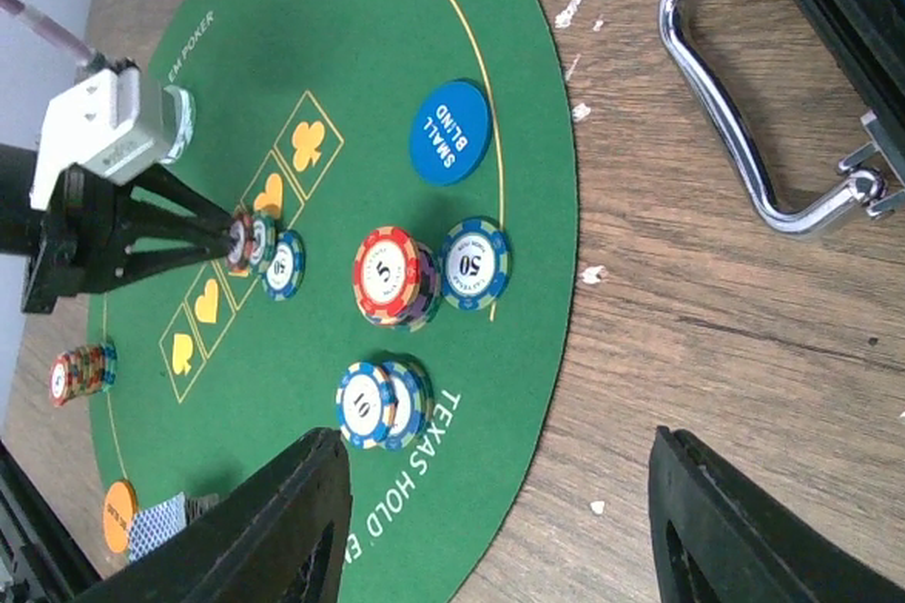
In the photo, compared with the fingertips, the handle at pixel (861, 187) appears higher.
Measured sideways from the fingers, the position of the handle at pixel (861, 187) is 9.6 cm right.
